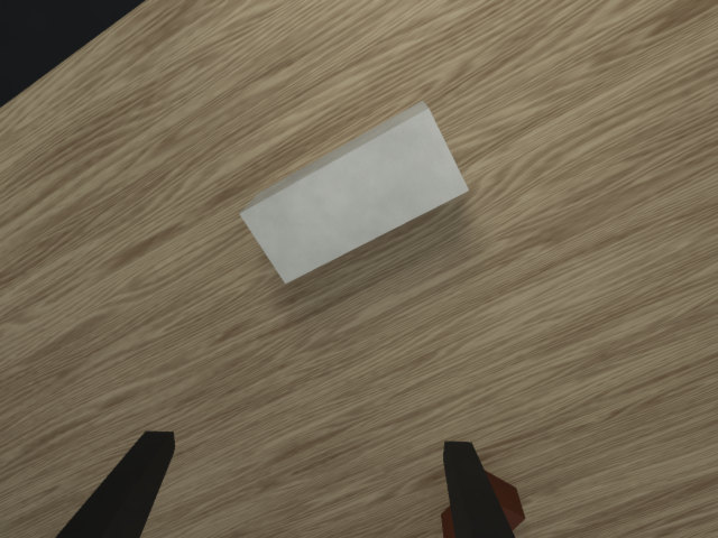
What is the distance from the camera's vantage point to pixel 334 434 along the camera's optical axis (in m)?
0.522

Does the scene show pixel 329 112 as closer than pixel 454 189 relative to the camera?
No

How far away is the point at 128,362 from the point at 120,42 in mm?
285

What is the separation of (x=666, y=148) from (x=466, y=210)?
158mm

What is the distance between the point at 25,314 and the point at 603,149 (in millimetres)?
524

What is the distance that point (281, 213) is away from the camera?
0.373 m

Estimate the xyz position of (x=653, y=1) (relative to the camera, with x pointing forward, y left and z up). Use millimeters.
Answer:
(366, -206, 187)

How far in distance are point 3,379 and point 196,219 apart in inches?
10.69

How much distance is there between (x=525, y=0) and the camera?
36.9cm

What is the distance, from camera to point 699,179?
1.347ft

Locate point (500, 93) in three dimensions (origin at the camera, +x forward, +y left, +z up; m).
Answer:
(0.394, -0.107, 0.132)

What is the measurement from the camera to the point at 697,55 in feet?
1.238

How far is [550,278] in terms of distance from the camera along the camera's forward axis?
0.448 metres

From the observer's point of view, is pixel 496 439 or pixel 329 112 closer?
pixel 329 112

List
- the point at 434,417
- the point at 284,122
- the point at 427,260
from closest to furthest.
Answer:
the point at 284,122, the point at 427,260, the point at 434,417

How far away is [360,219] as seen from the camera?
37.1 centimetres

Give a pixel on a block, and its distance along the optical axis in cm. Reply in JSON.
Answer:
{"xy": [355, 194], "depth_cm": 36.5}

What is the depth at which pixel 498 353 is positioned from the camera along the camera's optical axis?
0.478 m
